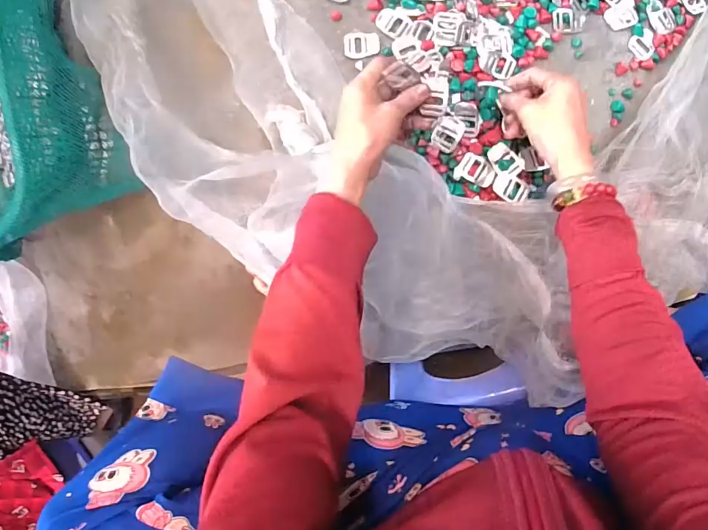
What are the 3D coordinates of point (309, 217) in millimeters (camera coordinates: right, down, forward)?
(-36, -38, 372)

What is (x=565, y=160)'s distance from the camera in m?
0.355

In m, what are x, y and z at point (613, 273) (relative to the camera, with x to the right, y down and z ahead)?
(0.198, 0.002, 0.312)

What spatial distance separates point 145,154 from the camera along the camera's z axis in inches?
16.76

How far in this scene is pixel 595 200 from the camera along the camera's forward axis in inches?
13.16

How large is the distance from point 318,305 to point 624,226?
0.822 feet

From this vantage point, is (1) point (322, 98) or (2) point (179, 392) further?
(1) point (322, 98)

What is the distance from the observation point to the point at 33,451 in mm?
607

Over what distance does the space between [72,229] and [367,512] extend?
621mm

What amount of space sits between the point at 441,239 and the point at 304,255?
19.1 cm

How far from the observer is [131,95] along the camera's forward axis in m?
0.428

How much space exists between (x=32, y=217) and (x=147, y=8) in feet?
1.089

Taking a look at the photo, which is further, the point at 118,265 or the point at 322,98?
the point at 118,265

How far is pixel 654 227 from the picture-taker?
0.361 m

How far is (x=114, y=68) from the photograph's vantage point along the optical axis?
459mm

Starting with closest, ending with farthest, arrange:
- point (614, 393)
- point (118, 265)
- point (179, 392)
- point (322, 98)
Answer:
1. point (614, 393)
2. point (179, 392)
3. point (322, 98)
4. point (118, 265)

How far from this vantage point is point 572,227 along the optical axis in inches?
13.71

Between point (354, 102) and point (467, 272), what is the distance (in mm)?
208

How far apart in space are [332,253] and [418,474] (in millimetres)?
210

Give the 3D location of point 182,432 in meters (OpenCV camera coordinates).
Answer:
(-0.144, 0.138, 0.347)

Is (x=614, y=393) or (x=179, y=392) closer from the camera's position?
(x=614, y=393)

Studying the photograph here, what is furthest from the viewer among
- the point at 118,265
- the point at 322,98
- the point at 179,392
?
the point at 118,265

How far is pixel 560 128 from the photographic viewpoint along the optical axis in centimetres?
35.7
